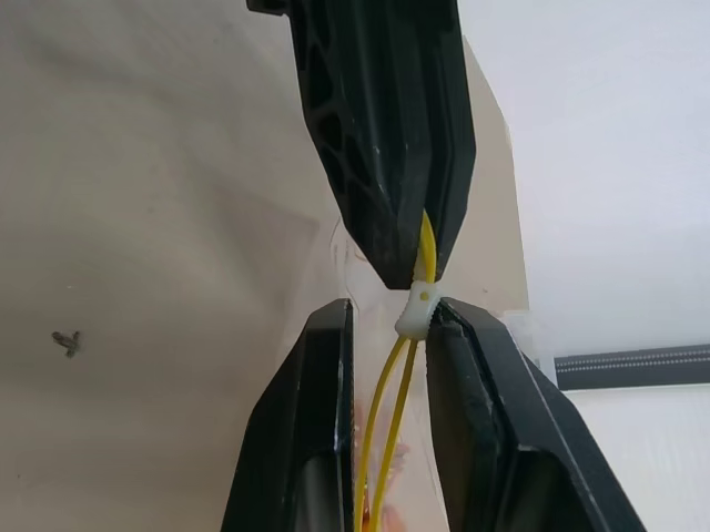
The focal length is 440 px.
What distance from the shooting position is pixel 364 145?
0.278ft

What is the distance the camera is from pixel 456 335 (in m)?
0.075

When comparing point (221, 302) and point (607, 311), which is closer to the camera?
point (221, 302)

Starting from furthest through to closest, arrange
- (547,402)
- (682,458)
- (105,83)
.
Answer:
(682,458), (105,83), (547,402)

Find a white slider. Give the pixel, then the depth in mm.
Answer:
(415, 313), 86 mm

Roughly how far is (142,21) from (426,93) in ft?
0.490

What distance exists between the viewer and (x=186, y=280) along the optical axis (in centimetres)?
16.3

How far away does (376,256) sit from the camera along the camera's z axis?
0.097m

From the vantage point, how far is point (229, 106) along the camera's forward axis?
0.681 feet

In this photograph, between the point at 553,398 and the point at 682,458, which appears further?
the point at 682,458

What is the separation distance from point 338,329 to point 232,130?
15.7 centimetres

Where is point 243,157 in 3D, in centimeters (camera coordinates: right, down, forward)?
(-5.0, -5.1, 20.7)

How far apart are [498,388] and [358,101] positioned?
0.187 feet

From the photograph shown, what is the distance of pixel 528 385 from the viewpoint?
63 millimetres

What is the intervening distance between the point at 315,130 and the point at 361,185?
0.054 feet

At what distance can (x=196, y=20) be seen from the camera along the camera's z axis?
0.668 feet

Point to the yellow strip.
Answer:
(396, 411)

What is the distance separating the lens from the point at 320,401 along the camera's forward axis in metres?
0.064

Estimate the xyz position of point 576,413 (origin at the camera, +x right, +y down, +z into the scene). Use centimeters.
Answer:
(3.2, 2.1, 6.1)
